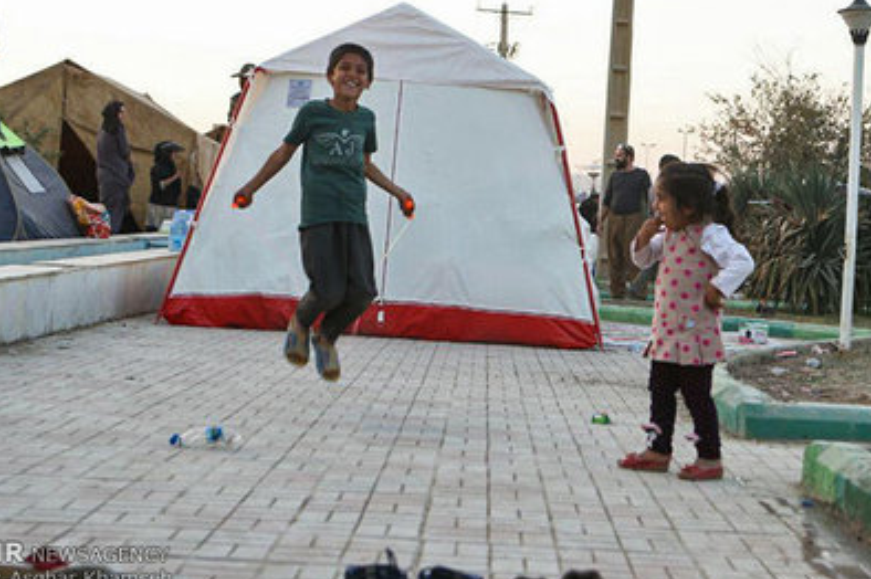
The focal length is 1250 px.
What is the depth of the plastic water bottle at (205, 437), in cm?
537.9
